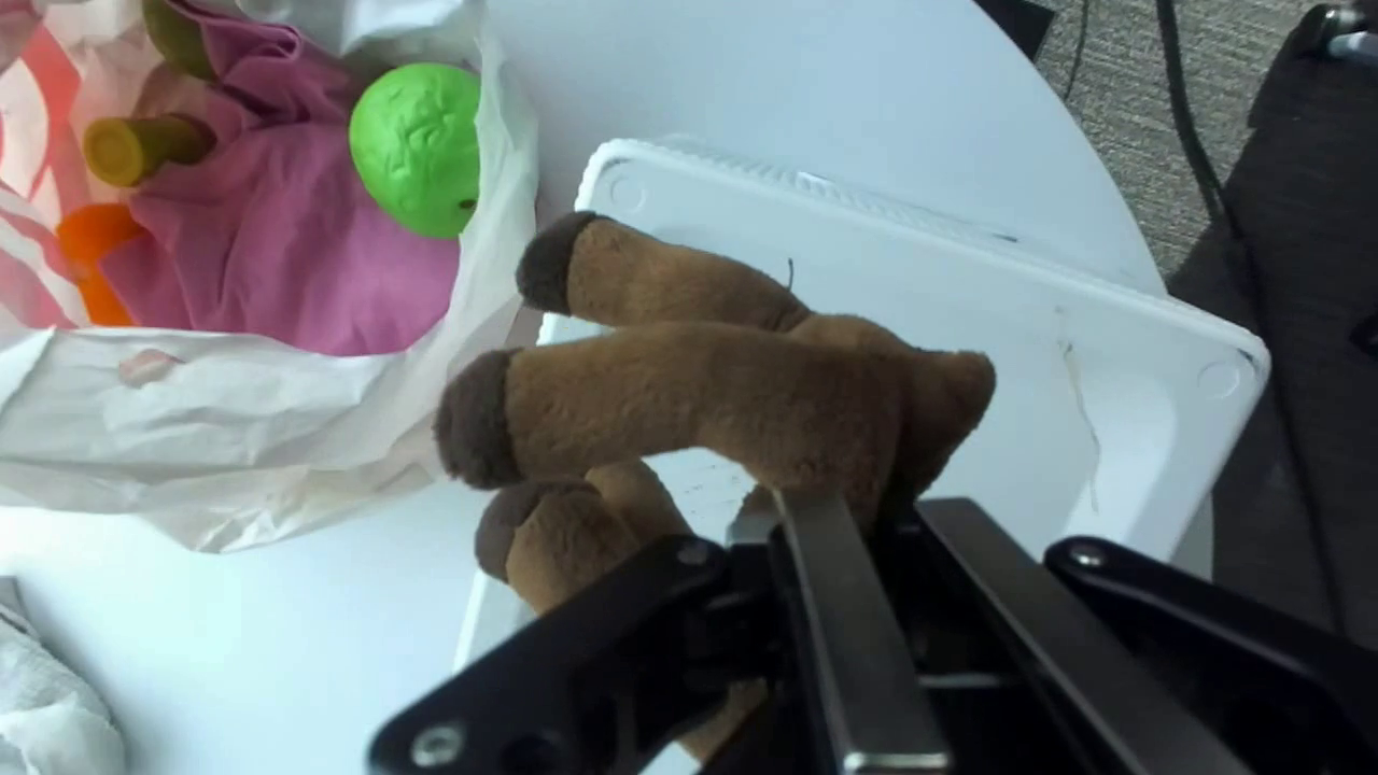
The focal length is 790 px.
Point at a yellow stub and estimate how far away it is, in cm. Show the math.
Position in the image: (123, 150)
Opposite edges: (146, 119), (150, 176)
Apparent span = sqrt((150 - 146)^2 + (176 - 119)^2) = 57 px
True span ≈ 3.3 cm
Depth = focal length * true span / apparent span = 790 * 3.3 / 57 = 45.7 cm
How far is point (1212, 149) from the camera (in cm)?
117.2
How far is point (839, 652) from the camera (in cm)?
8.9
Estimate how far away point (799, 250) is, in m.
0.29
